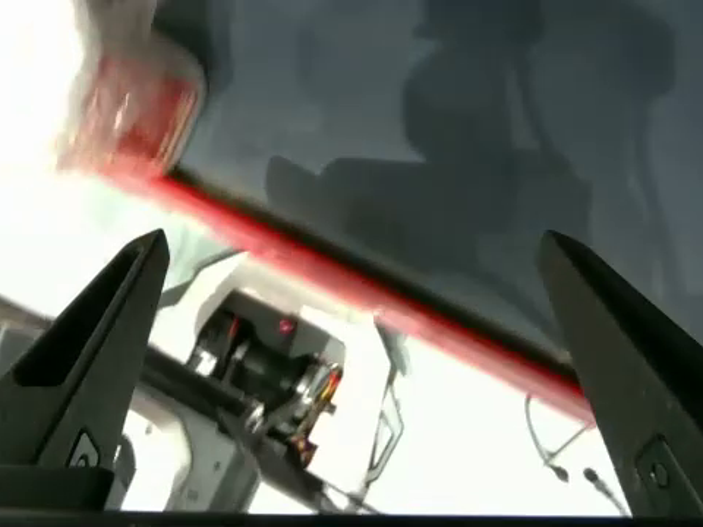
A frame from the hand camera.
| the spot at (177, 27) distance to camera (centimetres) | 19.1 |
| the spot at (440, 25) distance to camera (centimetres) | 17.7 |
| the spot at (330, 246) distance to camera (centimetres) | 19.6 |
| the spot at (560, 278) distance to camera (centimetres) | 11.7 |
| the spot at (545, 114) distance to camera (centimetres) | 17.7 |
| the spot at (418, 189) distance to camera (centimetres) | 18.7 |
